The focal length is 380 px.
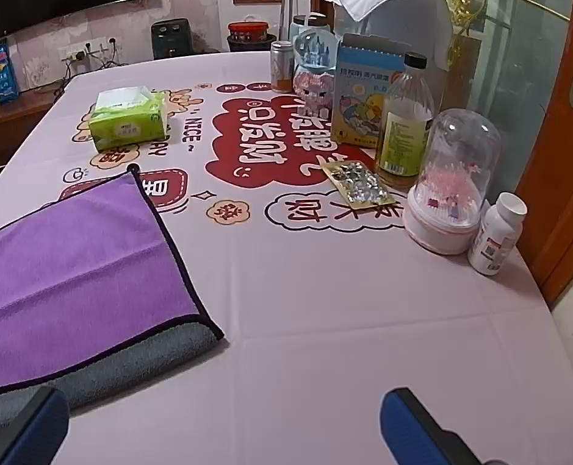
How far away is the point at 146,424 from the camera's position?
0.29 m

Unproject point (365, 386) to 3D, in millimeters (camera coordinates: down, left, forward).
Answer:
(143, -80, 330)

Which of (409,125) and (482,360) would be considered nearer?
(482,360)

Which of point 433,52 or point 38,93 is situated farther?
point 38,93

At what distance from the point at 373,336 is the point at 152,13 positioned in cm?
231.5

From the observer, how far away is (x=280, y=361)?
1.134 ft

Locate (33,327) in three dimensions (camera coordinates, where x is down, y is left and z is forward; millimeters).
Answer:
(102, 285, 343)

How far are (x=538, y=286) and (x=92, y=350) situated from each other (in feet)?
1.89

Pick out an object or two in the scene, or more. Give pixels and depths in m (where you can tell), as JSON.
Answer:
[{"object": "white pill bottle", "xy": [497, 234], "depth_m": 0.399}, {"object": "glass bottle", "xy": [405, 125]}, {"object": "clear dome ornament", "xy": [451, 180]}]

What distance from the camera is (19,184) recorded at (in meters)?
0.55

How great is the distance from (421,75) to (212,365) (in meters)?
0.45

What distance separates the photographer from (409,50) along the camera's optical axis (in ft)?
1.72

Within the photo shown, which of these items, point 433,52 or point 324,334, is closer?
point 324,334

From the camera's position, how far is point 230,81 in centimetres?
85.7

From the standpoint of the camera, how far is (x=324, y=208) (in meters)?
0.52

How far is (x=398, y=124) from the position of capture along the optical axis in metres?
0.49

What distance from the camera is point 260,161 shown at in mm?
595

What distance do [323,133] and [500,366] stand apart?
48.6 centimetres
